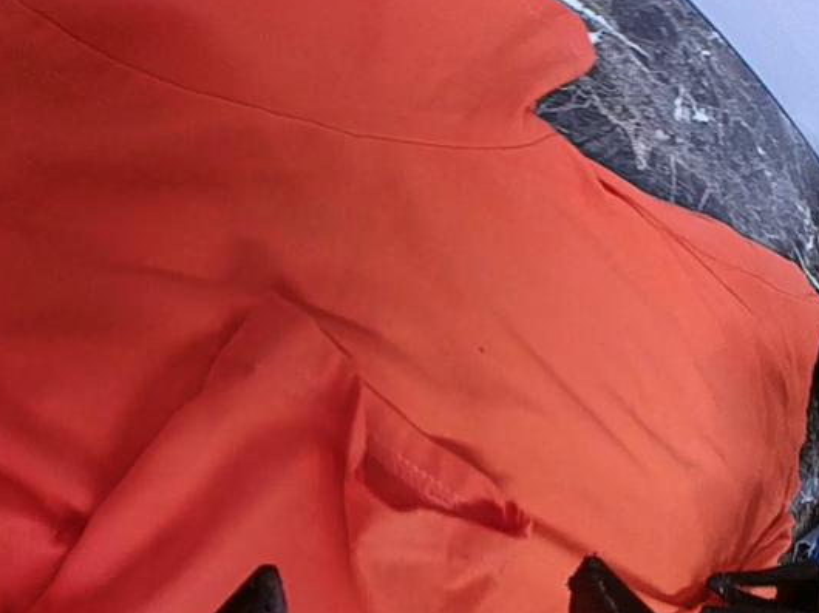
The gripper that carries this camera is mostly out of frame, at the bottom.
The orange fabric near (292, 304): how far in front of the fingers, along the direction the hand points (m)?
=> It's 0.082 m.
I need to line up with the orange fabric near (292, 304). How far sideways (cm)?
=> 4.1 cm to the left, more or less.
